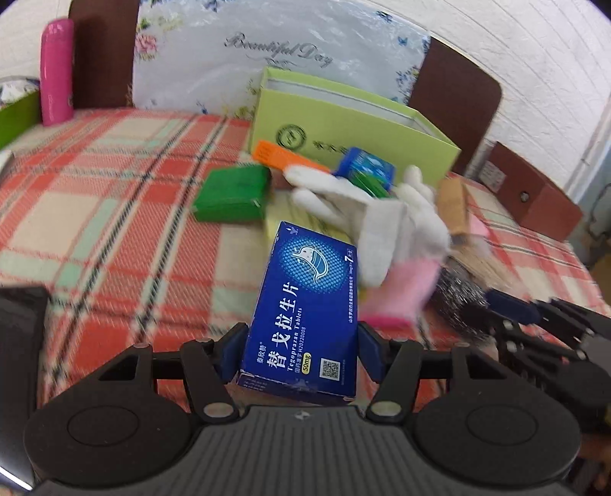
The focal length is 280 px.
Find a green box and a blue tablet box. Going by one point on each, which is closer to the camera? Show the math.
Green box: pixel (317, 118), depth ≈ 29.7 cm
Blue tablet box: pixel (300, 353), depth ≈ 12.2 cm
Depths: 12.2 < 29.7
Closer: blue tablet box
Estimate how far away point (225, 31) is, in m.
0.321
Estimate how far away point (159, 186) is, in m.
0.248
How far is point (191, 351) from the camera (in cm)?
8.9
